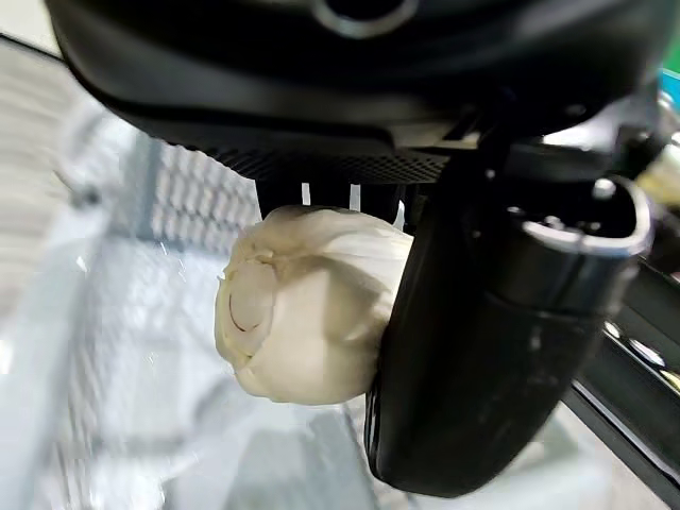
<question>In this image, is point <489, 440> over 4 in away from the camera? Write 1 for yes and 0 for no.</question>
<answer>0</answer>
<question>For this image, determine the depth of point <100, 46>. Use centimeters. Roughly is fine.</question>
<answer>about 4 cm</answer>
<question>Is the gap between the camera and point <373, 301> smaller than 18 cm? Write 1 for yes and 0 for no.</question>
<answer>1</answer>
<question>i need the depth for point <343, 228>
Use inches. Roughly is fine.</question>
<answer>about 4 in</answer>
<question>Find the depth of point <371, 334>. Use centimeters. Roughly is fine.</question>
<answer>about 9 cm</answer>
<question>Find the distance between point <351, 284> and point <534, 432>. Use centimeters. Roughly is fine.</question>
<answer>about 6 cm</answer>
